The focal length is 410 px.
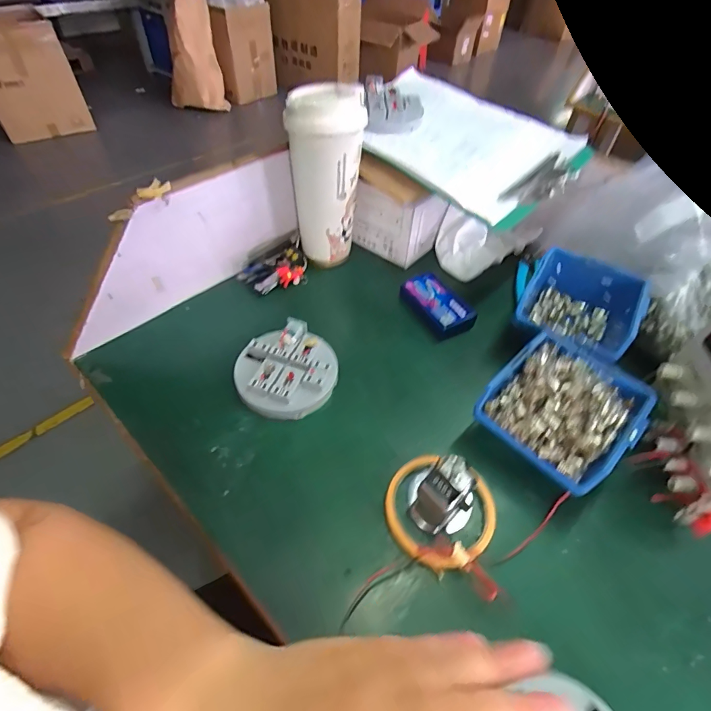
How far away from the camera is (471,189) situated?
460mm

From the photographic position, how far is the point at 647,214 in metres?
0.472

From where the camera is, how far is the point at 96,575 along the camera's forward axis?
259mm

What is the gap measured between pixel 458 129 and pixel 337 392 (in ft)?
1.208

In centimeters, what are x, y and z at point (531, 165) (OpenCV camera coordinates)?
(21.1, -22.8, 49.0)

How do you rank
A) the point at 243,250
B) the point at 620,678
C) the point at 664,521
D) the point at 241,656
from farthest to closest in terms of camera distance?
the point at 243,250
the point at 664,521
the point at 620,678
the point at 241,656

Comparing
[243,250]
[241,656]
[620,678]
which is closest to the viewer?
[241,656]

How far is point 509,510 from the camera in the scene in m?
0.361

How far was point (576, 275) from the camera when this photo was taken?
492 mm

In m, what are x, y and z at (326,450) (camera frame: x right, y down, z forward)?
(-0.027, 0.090, 0.388)

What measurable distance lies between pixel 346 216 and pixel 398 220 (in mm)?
69

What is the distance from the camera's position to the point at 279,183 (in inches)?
19.29

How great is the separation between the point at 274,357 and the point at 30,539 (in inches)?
9.27

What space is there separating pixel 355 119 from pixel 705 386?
41.3cm

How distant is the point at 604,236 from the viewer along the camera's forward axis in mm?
508

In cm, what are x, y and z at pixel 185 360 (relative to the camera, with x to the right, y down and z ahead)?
(-20.8, 0.6, 49.9)

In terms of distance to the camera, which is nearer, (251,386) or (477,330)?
(251,386)

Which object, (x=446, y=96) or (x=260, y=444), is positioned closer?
(x=260, y=444)

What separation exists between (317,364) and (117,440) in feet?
3.354

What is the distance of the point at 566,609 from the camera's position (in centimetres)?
31.1

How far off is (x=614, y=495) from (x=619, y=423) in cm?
7.0

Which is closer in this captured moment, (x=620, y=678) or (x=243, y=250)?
(x=620, y=678)

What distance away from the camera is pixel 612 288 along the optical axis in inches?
18.76
